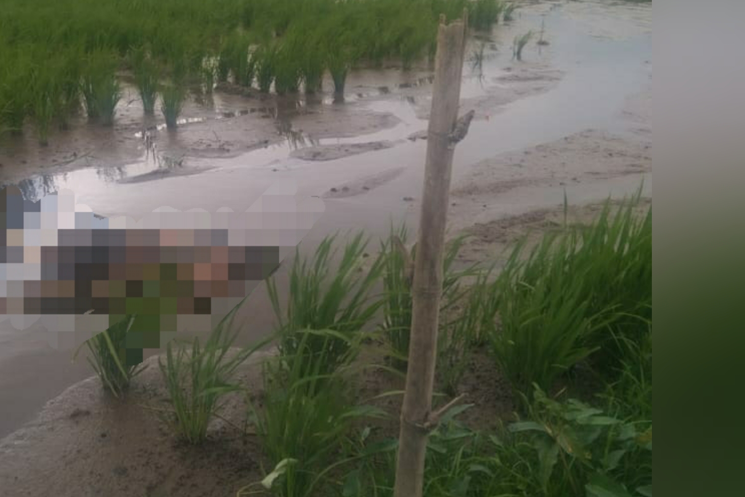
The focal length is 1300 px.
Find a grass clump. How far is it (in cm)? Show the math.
Position in the image: (571, 300)
Edges: (497, 362), (650, 230)
Apparent size = sqrt((650 - 497)^2 + (362 - 230)^2) = 202 px
True size ≈ 50.7 cm
Distance from the camera = focal length * true size / apparent size = 1300 * 50.7 / 202 = 326.3 cm
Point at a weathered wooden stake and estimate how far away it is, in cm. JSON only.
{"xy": [429, 285], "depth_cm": 264.0}
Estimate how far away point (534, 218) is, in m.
3.262
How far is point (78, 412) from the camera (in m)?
2.732
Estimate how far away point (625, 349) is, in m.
3.326
